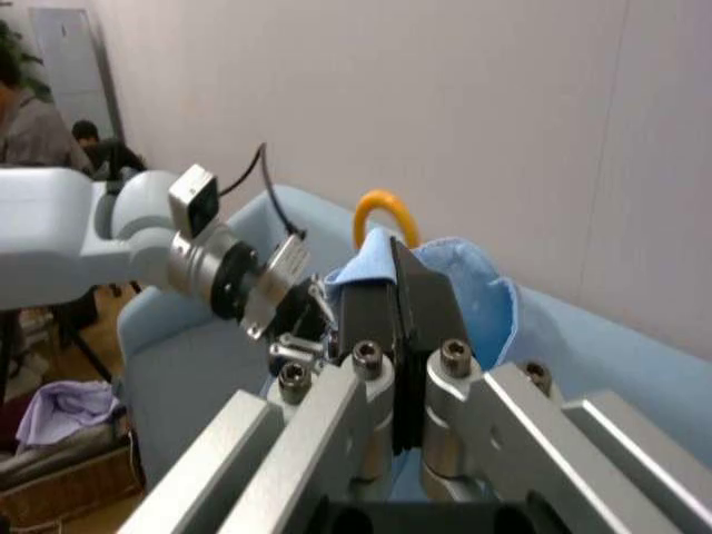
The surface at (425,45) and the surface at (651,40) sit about 16.5 in from each other.
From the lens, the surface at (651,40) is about 21.8 in away.
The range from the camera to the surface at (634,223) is 24.4 in.
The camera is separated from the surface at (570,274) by 28.0 in.
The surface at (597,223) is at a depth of 26.0 in.
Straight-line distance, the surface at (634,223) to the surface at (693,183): 3.4 in.
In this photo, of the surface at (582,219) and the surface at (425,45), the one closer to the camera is the surface at (582,219).
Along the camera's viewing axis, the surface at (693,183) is 21.8 in out.
